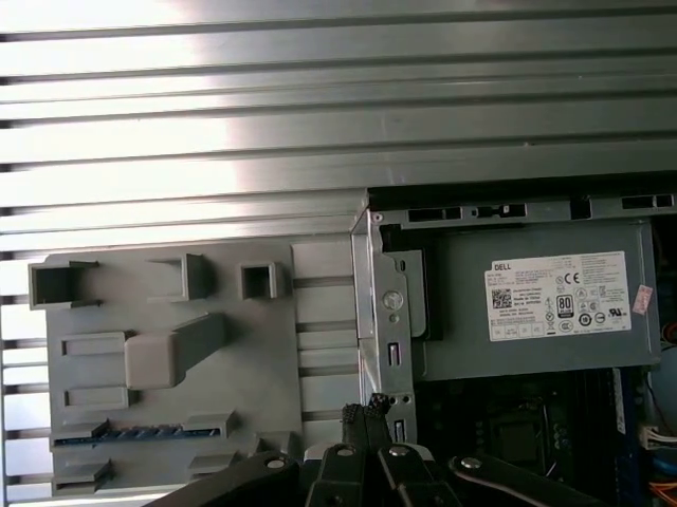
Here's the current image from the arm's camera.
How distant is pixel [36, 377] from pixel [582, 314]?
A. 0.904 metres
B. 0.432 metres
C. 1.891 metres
B
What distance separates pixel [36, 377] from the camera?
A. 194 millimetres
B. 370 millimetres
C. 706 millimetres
B
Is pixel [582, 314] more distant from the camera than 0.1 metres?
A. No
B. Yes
B
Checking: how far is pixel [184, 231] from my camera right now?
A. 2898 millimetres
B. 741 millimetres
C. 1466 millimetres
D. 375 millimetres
D
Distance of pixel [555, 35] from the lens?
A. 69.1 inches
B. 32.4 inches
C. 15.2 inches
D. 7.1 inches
C
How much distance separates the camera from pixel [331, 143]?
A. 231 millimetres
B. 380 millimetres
B
